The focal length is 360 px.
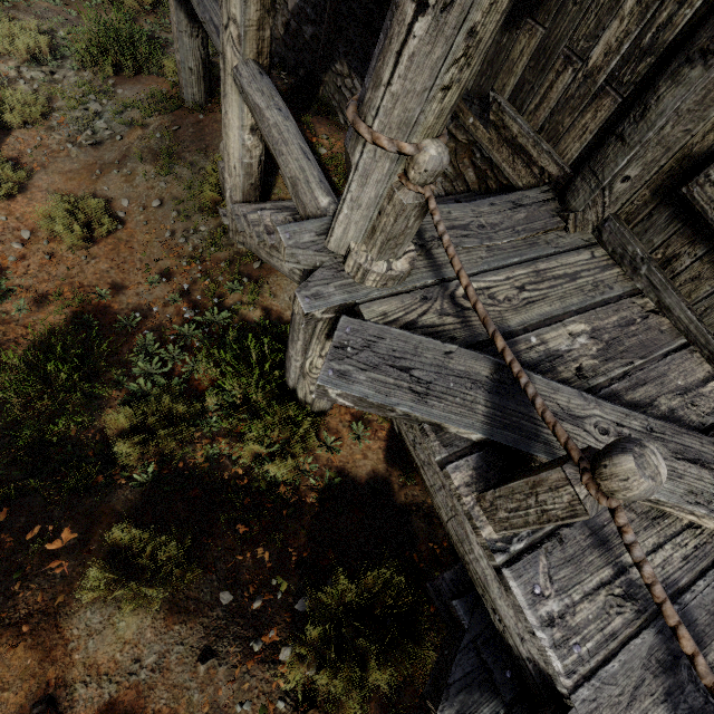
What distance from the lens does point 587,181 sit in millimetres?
2838

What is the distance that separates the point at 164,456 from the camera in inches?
143

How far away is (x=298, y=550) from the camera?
10.8ft

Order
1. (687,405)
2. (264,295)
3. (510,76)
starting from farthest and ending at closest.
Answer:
(264,295), (510,76), (687,405)

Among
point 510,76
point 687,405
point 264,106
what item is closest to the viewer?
point 687,405

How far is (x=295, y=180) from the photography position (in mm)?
2619

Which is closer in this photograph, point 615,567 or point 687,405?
point 615,567

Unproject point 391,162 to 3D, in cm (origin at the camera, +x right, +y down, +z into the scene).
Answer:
(17, -96, 176)

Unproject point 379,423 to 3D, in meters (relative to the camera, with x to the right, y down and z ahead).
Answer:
(0.28, 0.81, 4.35)

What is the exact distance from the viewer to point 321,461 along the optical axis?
3.98 m

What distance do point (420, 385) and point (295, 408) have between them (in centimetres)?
236

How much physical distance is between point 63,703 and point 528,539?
9.83 feet

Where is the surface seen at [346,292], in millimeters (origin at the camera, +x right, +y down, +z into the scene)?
(-64, -389, 2164)

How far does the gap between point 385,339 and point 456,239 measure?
43.0 inches

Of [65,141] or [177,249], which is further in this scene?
[65,141]

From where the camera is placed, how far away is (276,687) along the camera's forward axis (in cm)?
256

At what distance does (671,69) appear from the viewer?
2297 mm

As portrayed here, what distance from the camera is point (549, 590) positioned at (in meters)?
1.66

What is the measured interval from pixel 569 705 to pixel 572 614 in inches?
13.0

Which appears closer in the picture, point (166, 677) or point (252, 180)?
point (166, 677)

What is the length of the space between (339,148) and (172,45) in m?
4.76

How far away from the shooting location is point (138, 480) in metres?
3.43

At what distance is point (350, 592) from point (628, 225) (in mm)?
3697
